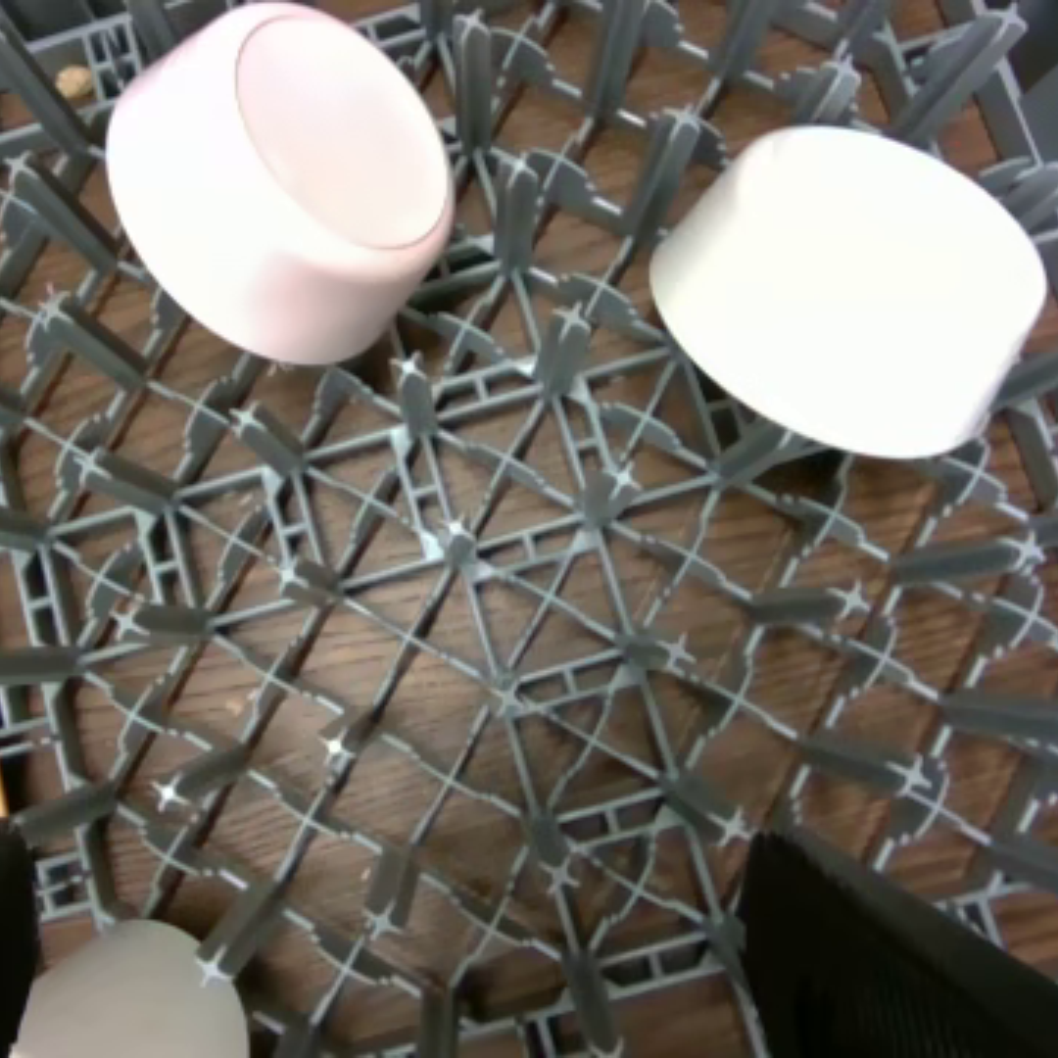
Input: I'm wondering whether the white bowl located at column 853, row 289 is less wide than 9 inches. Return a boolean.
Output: True
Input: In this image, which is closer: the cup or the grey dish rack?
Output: cup
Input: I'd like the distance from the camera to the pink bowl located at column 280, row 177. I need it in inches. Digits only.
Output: 10.9
